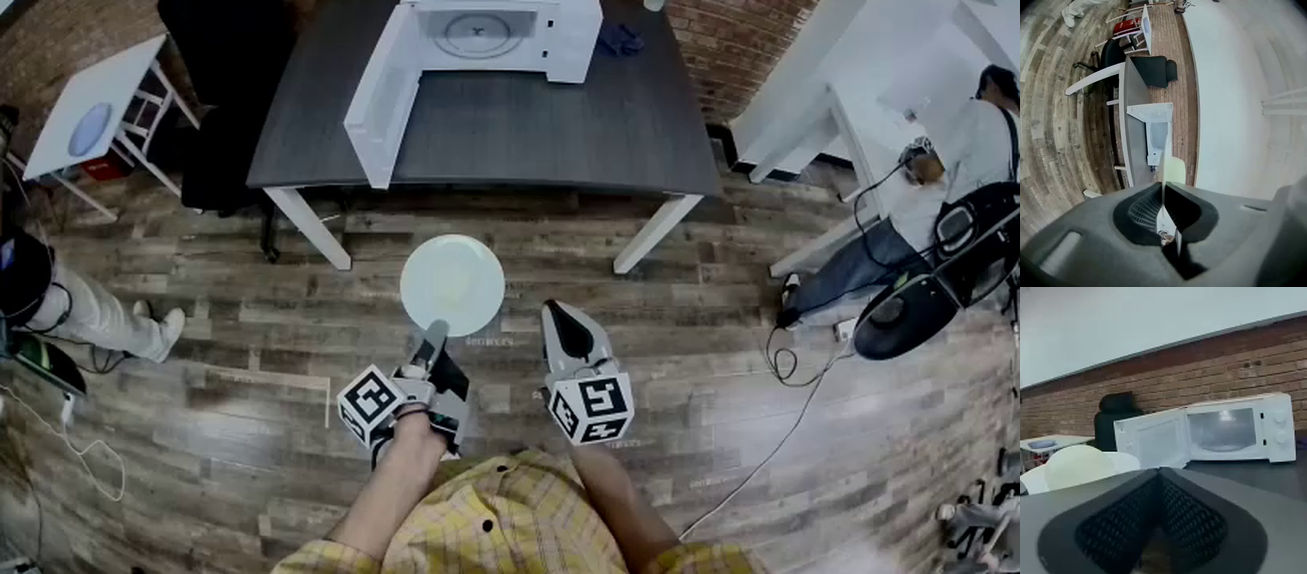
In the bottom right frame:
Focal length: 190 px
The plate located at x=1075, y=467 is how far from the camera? I'd say 8.0 inches.
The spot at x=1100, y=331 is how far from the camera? I'd say 57.6 inches.
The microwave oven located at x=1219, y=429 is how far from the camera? I'd say 32.6 inches.
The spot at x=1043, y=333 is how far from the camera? I'd say 77.3 inches.
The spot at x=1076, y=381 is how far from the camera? I'd say 75.6 inches.
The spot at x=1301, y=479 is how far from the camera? I'd say 20.8 inches.
